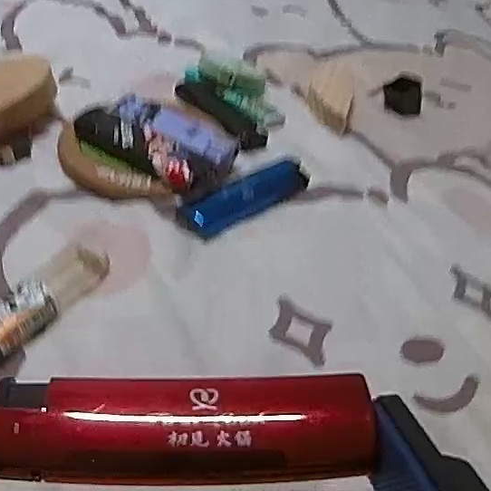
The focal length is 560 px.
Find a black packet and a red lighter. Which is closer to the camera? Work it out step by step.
Black packet: at (110, 130), depth ≈ 28.6 cm
Red lighter: at (178, 431), depth ≈ 10.2 cm
Comparison: 10.2 < 28.6
Closer: red lighter
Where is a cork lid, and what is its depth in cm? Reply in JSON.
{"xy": [4, 99], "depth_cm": 29.6}
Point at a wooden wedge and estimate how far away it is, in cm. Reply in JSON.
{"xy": [334, 94], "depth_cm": 35.9}
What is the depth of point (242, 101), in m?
0.351
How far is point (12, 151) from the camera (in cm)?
29.7
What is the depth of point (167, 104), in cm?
33.2
